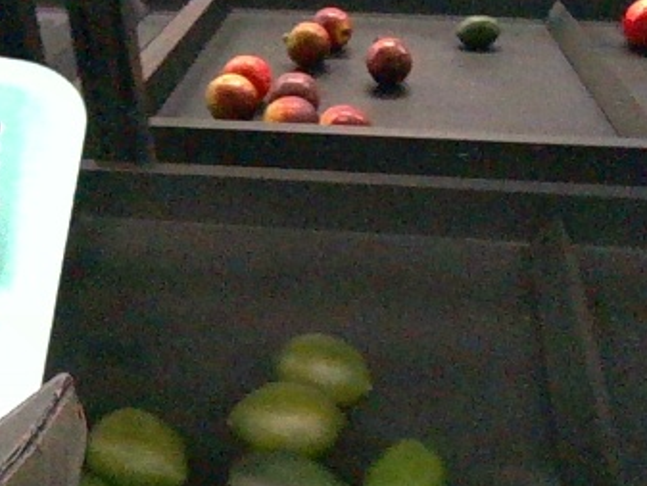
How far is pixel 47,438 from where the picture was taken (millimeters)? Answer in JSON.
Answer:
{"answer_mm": 88}
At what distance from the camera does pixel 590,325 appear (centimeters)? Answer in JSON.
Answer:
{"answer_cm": 69.8}
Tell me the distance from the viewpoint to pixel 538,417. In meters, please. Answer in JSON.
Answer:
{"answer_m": 0.685}
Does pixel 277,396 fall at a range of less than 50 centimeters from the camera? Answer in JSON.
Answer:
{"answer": false}
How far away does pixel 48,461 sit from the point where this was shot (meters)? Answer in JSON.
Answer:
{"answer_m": 0.089}
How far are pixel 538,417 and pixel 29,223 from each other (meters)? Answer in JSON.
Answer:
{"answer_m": 0.463}
